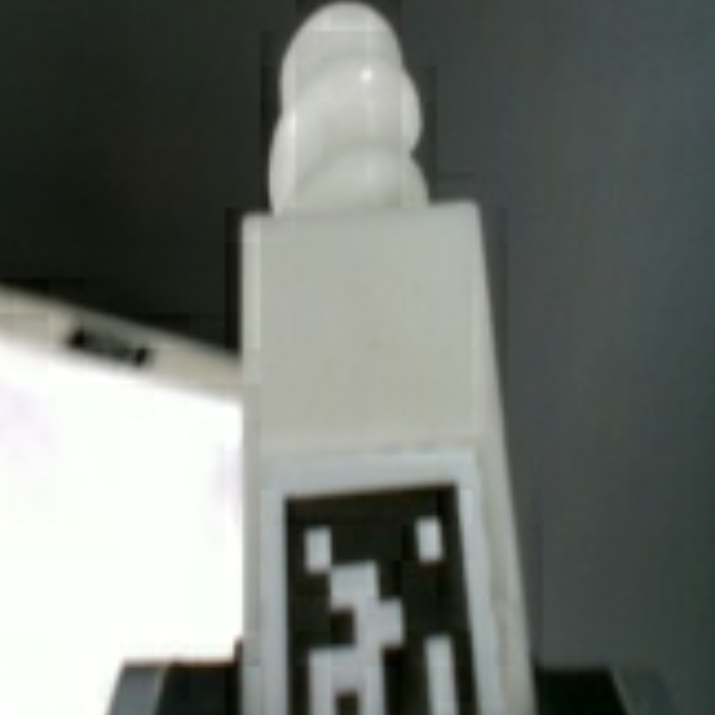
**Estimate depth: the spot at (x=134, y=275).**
About 20.6 cm

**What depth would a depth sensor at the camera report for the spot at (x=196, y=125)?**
About 20.3 cm

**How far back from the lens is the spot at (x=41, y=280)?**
About 20.4 cm

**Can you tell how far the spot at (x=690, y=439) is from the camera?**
About 23.7 cm

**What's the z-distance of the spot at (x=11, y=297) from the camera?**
About 19.1 cm

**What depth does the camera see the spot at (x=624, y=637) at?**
About 24.3 cm

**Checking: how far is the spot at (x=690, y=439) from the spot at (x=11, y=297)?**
About 21.3 cm

